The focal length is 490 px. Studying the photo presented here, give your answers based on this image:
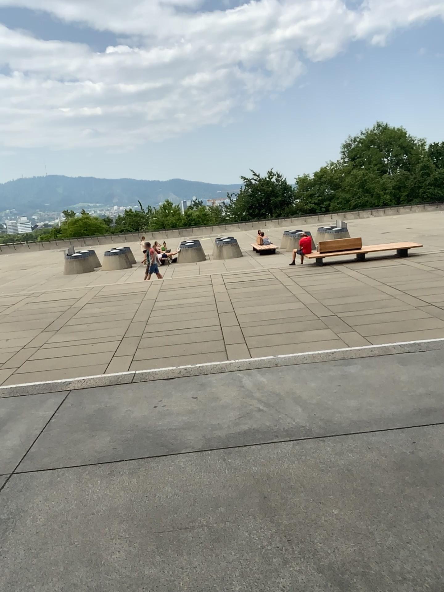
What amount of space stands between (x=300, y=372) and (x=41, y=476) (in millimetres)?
2237

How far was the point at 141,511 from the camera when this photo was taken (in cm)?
239

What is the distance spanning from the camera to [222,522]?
2.25 m

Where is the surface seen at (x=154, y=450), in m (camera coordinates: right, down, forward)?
(-0.41, 0.95, 3.00)

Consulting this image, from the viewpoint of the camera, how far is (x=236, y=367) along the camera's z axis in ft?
15.0

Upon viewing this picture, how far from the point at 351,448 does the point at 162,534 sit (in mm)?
1185

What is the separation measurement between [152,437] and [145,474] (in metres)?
0.44

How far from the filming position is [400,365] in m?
4.04

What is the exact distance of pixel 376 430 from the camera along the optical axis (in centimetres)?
298

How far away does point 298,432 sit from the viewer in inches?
120

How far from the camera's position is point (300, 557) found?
198 cm

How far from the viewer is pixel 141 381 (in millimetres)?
4406

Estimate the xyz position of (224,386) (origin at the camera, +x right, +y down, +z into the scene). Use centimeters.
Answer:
(1, 75, 405)

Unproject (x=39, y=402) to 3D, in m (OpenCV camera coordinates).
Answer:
(-1.48, 0.87, 3.99)

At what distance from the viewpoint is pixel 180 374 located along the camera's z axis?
14.7 ft

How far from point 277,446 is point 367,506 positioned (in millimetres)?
763

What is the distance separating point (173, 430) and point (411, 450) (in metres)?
1.47
